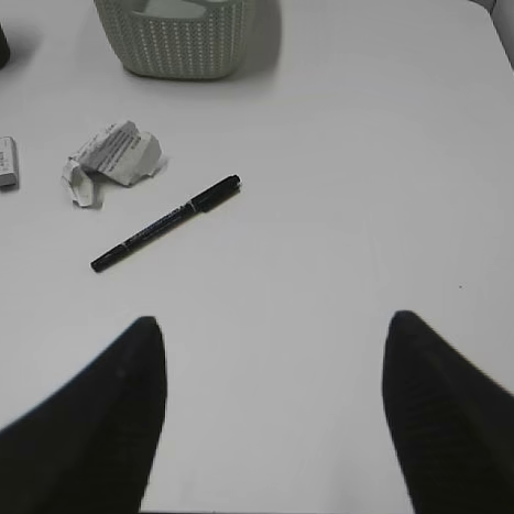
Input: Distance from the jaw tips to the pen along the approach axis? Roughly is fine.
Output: roughly 12 inches
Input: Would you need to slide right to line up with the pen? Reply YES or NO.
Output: NO
